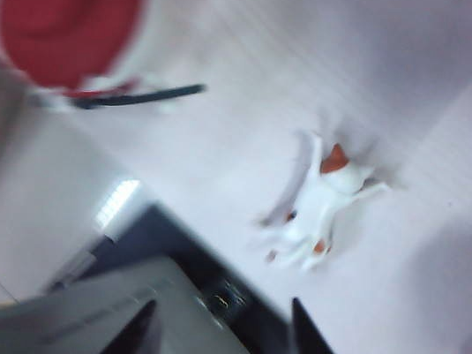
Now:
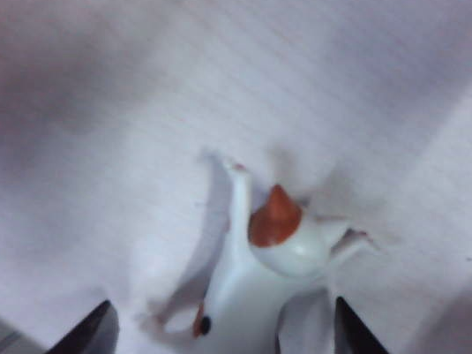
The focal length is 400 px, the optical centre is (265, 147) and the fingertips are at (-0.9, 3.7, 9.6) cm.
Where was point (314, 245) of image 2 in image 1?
[354, 175]
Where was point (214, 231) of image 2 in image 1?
[299, 174]
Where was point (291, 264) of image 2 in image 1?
[341, 184]
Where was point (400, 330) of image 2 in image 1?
[404, 243]
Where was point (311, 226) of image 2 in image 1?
[354, 165]
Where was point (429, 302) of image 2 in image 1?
[423, 228]
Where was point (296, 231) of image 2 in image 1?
[346, 166]
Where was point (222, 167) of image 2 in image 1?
[307, 138]
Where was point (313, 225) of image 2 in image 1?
[355, 165]
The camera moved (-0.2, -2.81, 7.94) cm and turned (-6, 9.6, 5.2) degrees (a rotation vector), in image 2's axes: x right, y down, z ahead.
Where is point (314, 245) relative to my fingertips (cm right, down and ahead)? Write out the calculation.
Same point in image 1: (354, 175)
Lens distortion: small
With the camera's turn undone = (354, 175) rotated by (6, -9.6, -5.2) degrees = (286, 128)
Shift in y = 128 - 245 = -117 px
Pixels from centre = 128 - 147 = -19 px
Depth = (focal length · move down - pixels from centre · move ahead) / shift = (400 · (-2.81) - (-19) · 7.94) / (-117) = (-1124 - (-150.86)) / (-117) = -973.14 / (-117) = 8.3 cm
Right of the camera = (x - centre x) · depth / focal length = (314 - 265) · 8.3 / 400 = 1.0 cm
Down from the camera = (y - centre y) · depth / focal length = (245 - 147) · 8.3 / 400 = 2.0 cm
From the fingertips = (right, down, depth) - fingertips = (1.0, 2.0, 8.3) - (-0.9, 3.7, 9.6) = (1.9, -1.7, -1.3) cm
Would closing now pinch that exact spot? no
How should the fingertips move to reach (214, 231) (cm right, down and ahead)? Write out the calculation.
Same point in image 1: (299, 174)
Lens distortion: small
With the camera's turn undone = (299, 174) rotated by (6, -9.6, -5.2) degrees = (232, 132)
Shift in y = 132 - 231 = -99 px
Pixels from centre = 132 - 147 = -15 px
Depth = (focal length · move down - pixels from centre · move ahead) / shift = (400 · (-2.81) - (-15) · 7.94) / (-99) = (-1124 - (-119.1)) / (-99) = -1004.9 / (-99) = 10.2 cm
Right of the camera = (x - centre x) · depth / focal length = (214 - 265) · 10.2 / 400 = -1.3 cm
Down from the camera = (y - centre y) · depth / focal length = (231 - 147) · 10.2 / 400 = 2.1 cm
From the fingertips = (right, down, depth) - fingertips = (-1.3, 2.1, 10.2) - (-0.9, 3.7, 9.6) = (-0.4, -1.6, 0.6) cm
Would closing now pinch that exact spot? maybe
